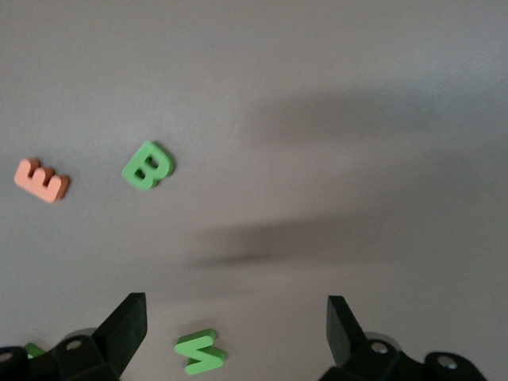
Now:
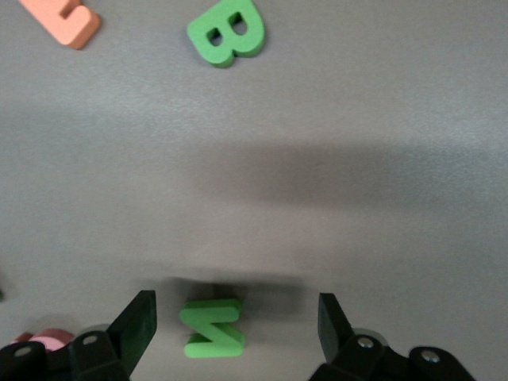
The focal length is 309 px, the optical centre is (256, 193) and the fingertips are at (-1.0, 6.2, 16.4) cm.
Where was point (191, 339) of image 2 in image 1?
[187, 362]
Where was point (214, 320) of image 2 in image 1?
[198, 347]
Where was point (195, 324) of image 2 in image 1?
[186, 352]
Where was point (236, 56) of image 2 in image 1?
[158, 181]
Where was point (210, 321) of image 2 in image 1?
[195, 348]
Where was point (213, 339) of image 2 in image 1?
[201, 359]
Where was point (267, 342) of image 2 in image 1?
[239, 353]
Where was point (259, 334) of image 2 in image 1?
[233, 348]
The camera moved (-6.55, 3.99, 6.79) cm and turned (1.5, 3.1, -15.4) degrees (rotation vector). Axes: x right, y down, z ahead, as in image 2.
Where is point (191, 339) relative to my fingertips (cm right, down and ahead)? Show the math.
Same point in image 1: (187, 362)
Lens distortion: small
Corrected for the turn = (187, 362) rotated by (-1.5, -3.1, 15.4) degrees = (123, 348)
Disparity in x = 123 - 191 = -68 px
Pixels from centre = 123 - 256 = -133 px
Depth = (focal length * move right - pixels from centre * move ahead) / disparity = (309 * (-6.55) - (-133) * 6.79) / (-68) = (-2023.95 - (-903.07)) / (-68) = -1120.88 / (-68) = 16.5 cm
Right of the camera = (x - centre x) * depth / focal length = (191 - 256) * 16.5 / 309 = -3.5 cm
Down from the camera = (y - centre y) * depth / focal length = (339 - 193) * 16.5 / 309 = 7.8 cm
From the fingertips = (right, down, depth) - fingertips = (-3.5, 7.8, 16.5) - (-1.0, 6.2, 16.4) = (-2.5, 1.6, 0.1) cm
If I closed now, would that point be between the fingertips? maybe
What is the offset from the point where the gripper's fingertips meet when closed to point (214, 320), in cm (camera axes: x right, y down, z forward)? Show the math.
Same point in image 1: (198, 347)
Lens distortion: small
Corrected for the turn = (198, 347) rotated by (-1.5, -3.1, 15.4) degrees = (139, 336)
Disparity in x = 139 - 214 = -75 px
Pixels from centre = 139 - 256 = -117 px
Depth = (focal length * move right - pixels from centre * move ahead) / disparity = (309 * (-6.55) - (-117) * 6.79) / (-75) = (-2023.95 - (-794.43)) / (-75) = -1229.52 / (-75) = 16.4 cm
Right of the camera = (x - centre x) * depth / focal length = (214 - 256) * 16.4 / 309 = -2.2 cm
Down from the camera = (y - centre y) * depth / focal length = (320 - 193) * 16.4 / 309 = 6.7 cm
From the fingertips = (right, down, depth) - fingertips = (-2.2, 6.7, 16.4) - (-1.0, 6.2, 16.4) = (-1.2, 0.5, 0.0) cm
If I closed now, would that point be between the fingertips? yes
